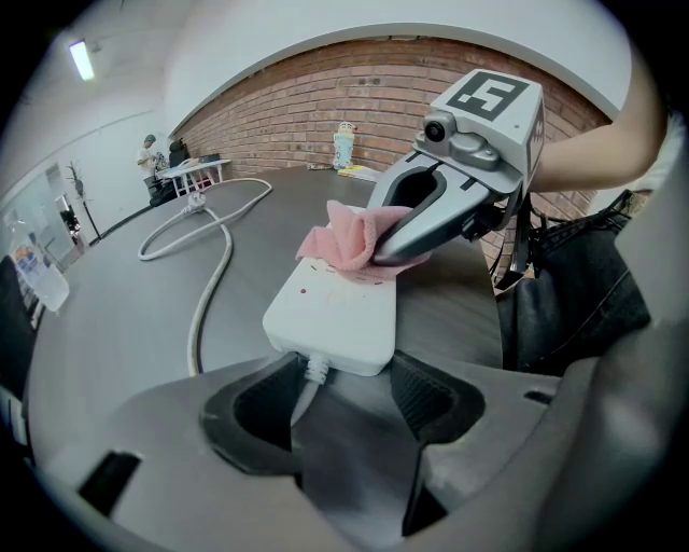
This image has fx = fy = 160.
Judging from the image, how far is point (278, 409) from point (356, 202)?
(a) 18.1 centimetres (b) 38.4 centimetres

(b)

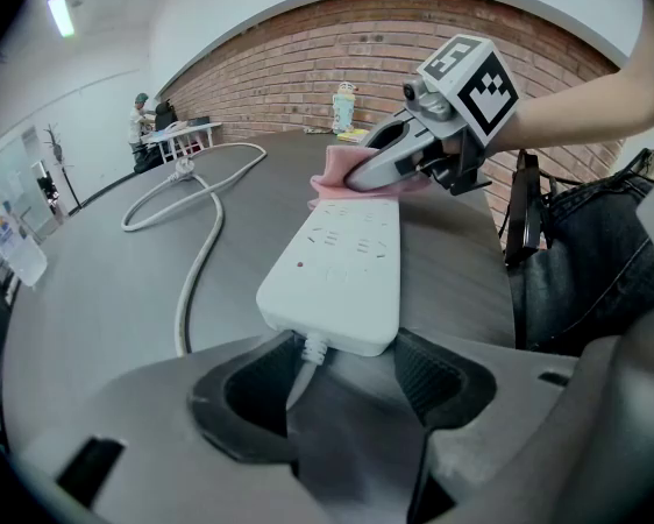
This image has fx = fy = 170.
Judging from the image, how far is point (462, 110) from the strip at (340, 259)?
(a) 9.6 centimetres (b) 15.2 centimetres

(b)

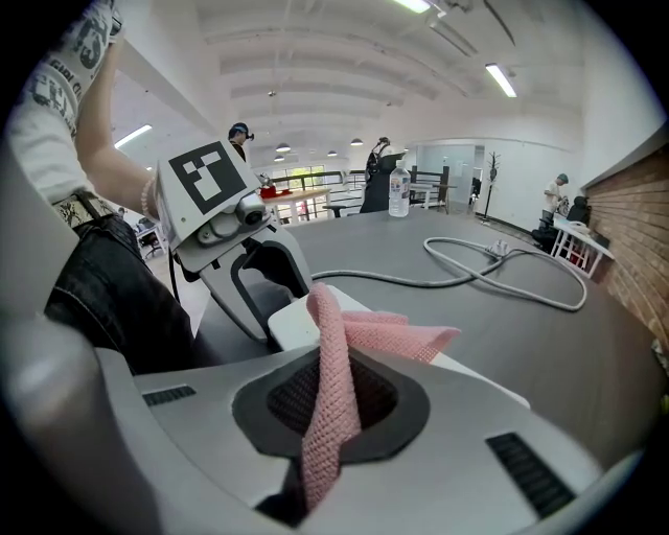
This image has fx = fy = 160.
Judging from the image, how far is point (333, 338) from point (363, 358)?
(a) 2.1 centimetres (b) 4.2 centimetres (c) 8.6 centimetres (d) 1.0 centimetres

(a)

